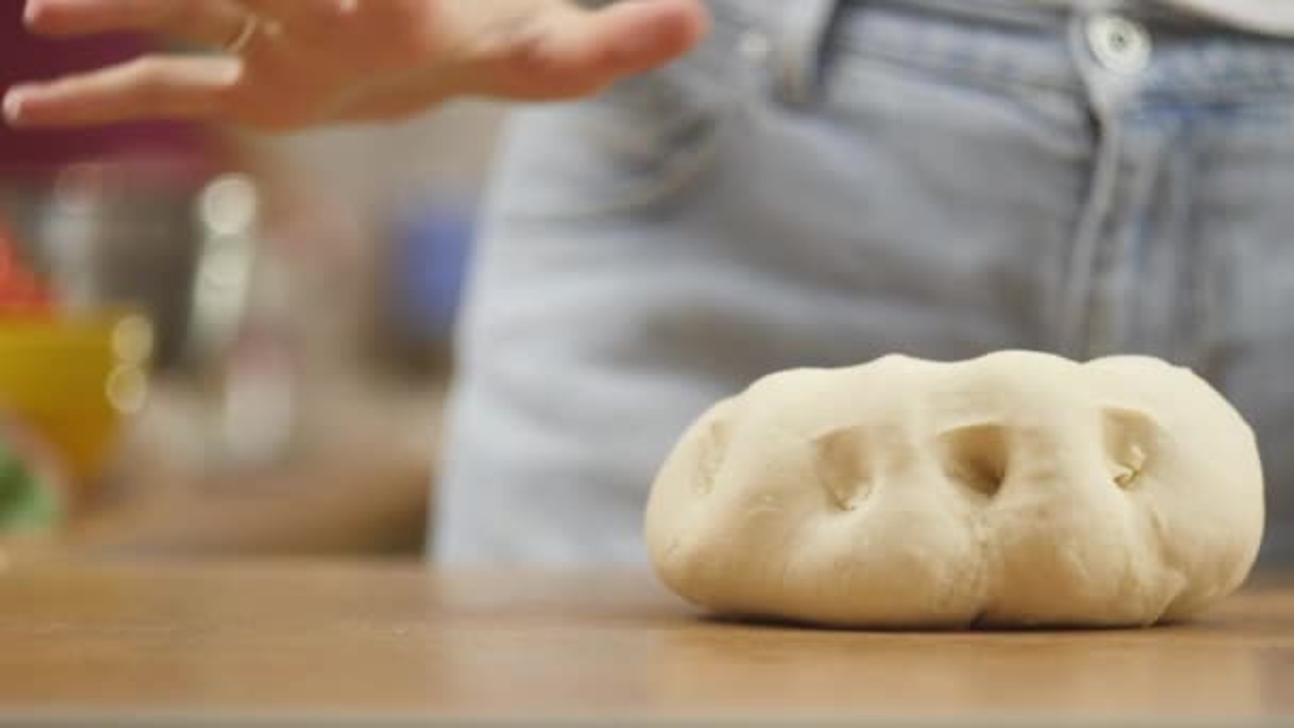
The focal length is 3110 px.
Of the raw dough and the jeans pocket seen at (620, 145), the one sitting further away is the jeans pocket.
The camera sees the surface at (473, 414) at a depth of 99.1 cm.
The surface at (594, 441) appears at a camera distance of 96.1 cm.
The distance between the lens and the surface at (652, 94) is 94.4 cm.
